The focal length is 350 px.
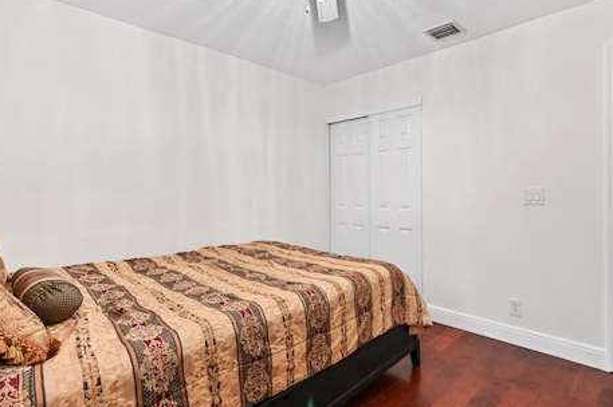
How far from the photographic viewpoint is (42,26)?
242 cm

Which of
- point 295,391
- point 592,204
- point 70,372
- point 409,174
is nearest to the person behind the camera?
point 70,372

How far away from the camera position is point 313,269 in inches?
86.2

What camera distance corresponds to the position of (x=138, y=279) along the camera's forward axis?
2101mm

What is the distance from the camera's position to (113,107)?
108 inches

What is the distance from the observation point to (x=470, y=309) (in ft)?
9.91

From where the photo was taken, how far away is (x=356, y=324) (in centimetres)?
189

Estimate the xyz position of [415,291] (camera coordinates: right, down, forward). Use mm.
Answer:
(709, 568, 2268)

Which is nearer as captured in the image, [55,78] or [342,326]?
[342,326]

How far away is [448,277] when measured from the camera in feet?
10.4

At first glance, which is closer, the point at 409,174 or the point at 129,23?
the point at 129,23

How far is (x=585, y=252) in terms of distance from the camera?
7.93 feet

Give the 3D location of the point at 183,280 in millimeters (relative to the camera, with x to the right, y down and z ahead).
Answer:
(-708, 442, 2050)

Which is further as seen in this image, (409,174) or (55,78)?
(409,174)

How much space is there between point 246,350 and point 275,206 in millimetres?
2483

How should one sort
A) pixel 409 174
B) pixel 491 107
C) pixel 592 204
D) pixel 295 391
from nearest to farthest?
pixel 295 391
pixel 592 204
pixel 491 107
pixel 409 174

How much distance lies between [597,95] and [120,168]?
3.52 m

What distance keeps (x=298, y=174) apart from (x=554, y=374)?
2852 mm

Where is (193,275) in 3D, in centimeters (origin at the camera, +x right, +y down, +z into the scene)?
(-68, 43, 216)

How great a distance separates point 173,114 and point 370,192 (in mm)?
2138

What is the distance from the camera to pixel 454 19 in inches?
102

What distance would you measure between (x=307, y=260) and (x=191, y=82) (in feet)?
6.40

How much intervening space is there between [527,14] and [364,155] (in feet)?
6.33
